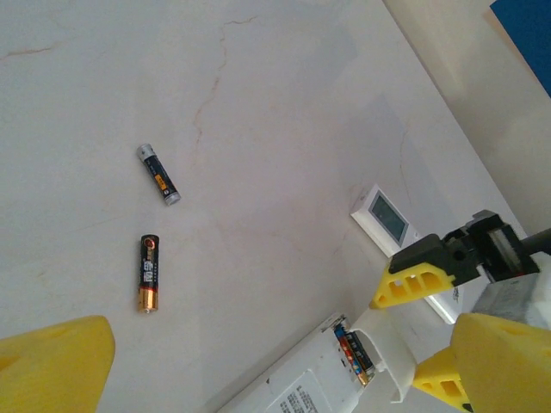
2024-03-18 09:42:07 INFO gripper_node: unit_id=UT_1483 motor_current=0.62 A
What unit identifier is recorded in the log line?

The recorded unit identifier is UT_1483.

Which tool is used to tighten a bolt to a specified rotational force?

A torque wrench.

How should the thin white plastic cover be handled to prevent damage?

It should be held gently by its edges and should not be bent or forced.

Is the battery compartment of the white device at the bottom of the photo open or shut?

The battery compartment is open.

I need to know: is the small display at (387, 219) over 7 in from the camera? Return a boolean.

true

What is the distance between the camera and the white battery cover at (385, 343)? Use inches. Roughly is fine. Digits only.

9

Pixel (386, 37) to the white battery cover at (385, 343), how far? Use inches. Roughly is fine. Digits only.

22

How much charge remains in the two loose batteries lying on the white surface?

The photo cannot show that.

